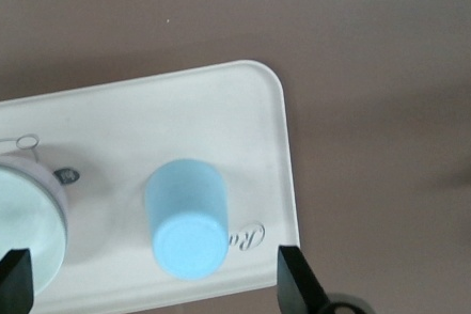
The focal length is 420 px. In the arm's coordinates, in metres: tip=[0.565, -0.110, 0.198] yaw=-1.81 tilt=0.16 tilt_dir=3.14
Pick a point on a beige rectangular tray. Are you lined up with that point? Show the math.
Beige rectangular tray: at (265, 94)
Spot straight below the gripper: (161, 114)
Error right in the image ≈ 0.091 m
Error up in the image ≈ 0.016 m
Image right, in the arm's axes = (cos(yaw), sin(yaw)) = (cos(-1.81), sin(-1.81)) = (-0.237, -0.972)
Image up, in the arm's axes = (-sin(yaw), cos(yaw)) = (0.972, -0.237)
Move = error right * image right + error up * image up = 0.091 * (-0.237, -0.972) + 0.016 * (0.972, -0.237) = (-0.006, -0.092) m
New position = tip + move = (0.565, -0.110) + (-0.006, -0.092) = (0.559, -0.202) m
Length of the move = sqrt((-0.006)^2 + (-0.092)^2) = 0.092 m
Lined up (within 0.02 m)? 0.092 >= 0.02, so no
